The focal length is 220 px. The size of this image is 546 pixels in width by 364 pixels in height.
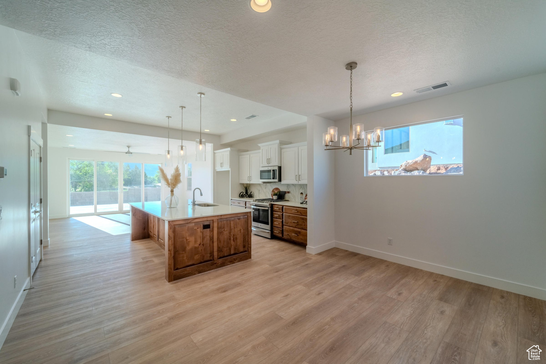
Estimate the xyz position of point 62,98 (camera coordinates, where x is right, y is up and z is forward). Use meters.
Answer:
(-3.86, 1.53, 3.99)

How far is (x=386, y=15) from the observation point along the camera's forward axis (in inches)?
66.1

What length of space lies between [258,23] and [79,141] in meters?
8.10

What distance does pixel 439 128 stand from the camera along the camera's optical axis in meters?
3.36

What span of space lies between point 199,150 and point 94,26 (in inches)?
94.3

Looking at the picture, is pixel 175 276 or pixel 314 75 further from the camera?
pixel 175 276

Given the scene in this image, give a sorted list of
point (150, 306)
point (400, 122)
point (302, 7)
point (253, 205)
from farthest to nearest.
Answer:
1. point (253, 205)
2. point (400, 122)
3. point (150, 306)
4. point (302, 7)

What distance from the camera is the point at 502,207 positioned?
9.25 feet

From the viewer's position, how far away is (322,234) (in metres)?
4.39

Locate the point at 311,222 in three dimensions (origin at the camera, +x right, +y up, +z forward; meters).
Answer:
(0.75, -0.79, 4.24)

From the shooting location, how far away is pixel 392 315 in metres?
2.30

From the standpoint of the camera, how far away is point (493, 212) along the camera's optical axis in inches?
113

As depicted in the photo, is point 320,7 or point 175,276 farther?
point 175,276

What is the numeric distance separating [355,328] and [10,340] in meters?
3.07

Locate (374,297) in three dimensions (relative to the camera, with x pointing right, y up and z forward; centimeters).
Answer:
(123, -139, 263)

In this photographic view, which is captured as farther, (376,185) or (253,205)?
(253,205)

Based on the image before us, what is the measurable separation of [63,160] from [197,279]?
9.25 metres

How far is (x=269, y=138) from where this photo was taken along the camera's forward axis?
6391 mm

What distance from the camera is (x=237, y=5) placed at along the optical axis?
1.57 m

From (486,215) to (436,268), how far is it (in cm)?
104

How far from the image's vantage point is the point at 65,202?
8594 mm

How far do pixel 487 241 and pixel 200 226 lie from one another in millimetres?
4024

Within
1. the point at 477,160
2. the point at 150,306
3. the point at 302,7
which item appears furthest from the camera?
the point at 477,160
